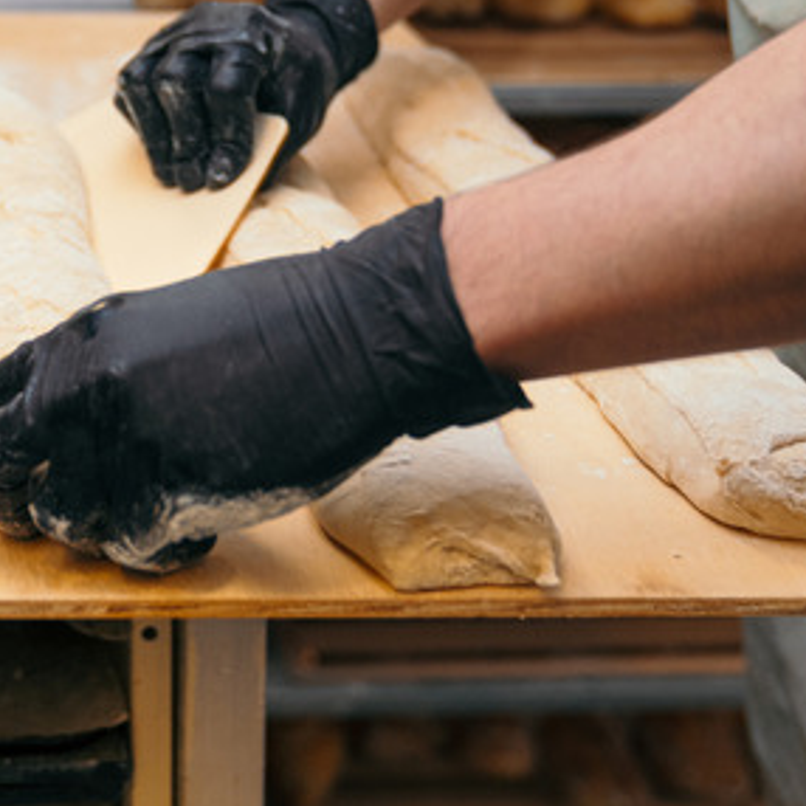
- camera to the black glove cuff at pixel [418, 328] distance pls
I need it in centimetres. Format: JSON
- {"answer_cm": 104.1}
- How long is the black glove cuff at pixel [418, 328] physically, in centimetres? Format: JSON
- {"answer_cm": 8.4}
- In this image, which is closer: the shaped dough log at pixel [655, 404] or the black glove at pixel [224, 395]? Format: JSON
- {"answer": "black glove"}
